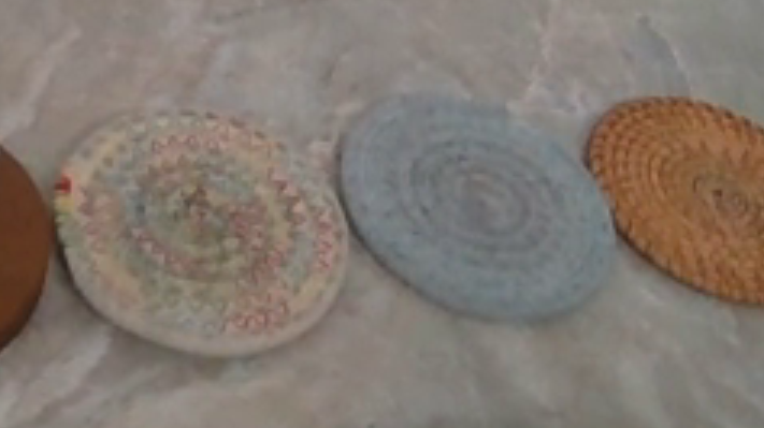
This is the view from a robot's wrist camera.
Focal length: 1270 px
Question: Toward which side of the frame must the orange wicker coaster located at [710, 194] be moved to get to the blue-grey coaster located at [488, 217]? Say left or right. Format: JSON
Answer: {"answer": "left"}

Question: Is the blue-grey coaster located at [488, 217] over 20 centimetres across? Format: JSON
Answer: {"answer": false}

